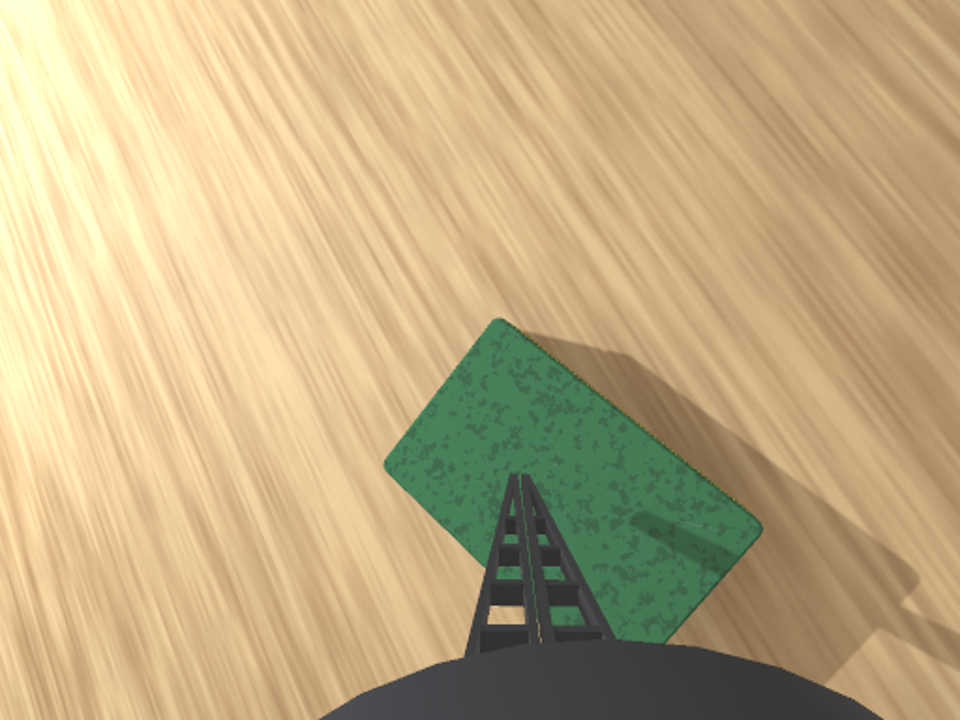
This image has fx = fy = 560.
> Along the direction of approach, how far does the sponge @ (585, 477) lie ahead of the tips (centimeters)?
About 1.4 centimeters.
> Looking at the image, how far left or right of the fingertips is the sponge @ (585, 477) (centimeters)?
2.3 centimeters to the right.
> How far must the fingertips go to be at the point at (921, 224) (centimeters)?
About 16.6 centimeters.
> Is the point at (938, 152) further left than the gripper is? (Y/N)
N.
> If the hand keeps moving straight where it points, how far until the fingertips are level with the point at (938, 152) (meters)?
About 0.043 meters.
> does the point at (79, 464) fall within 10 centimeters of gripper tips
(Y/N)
N.
